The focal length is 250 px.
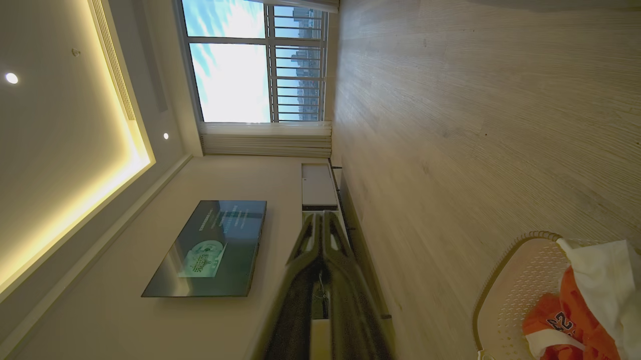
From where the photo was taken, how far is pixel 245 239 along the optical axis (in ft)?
7.070

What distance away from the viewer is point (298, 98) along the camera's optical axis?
4.063 m

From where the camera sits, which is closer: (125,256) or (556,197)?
(556,197)

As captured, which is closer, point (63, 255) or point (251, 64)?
point (63, 255)

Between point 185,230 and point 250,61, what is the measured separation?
113.59 inches

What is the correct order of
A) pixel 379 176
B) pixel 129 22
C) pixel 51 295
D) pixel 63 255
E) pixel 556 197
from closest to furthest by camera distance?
pixel 556 197
pixel 379 176
pixel 51 295
pixel 63 255
pixel 129 22

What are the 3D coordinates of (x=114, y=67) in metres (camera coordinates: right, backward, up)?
(-2.468, -2.923, 1.372)

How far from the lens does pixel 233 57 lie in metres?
3.939

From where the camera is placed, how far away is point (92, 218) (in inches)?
95.76

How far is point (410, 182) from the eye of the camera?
1.160 m

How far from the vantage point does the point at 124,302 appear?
5.867 ft

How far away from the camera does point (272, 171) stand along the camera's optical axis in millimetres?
3468

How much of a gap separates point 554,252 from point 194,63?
4.787 meters

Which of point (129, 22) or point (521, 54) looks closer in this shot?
point (521, 54)

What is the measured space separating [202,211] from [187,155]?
6.860 feet

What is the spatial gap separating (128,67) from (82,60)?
55.5cm

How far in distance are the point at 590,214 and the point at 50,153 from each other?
3.541m

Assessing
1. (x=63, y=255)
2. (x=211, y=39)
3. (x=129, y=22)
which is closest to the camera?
(x=63, y=255)

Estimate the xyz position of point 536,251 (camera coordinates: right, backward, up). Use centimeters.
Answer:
(35.6, -40.5, -11.7)

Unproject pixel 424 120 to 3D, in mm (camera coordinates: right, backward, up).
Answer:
(428, -1022, 249)

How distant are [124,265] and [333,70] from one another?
335.9 cm

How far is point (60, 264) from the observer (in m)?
2.065

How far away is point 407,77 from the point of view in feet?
3.875
